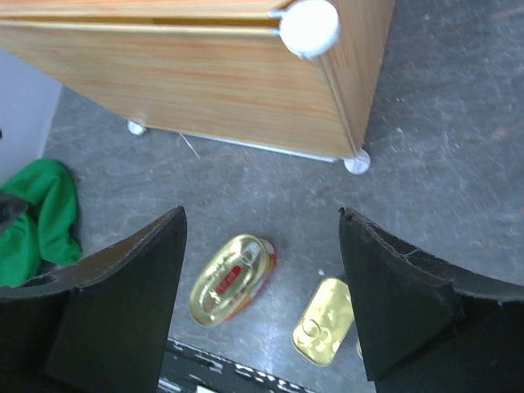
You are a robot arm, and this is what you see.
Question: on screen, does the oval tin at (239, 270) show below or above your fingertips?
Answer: below

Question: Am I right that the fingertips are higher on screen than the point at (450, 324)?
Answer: yes

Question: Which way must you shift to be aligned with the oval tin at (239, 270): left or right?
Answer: left

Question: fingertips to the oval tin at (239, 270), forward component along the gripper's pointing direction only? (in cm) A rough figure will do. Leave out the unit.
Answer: 13

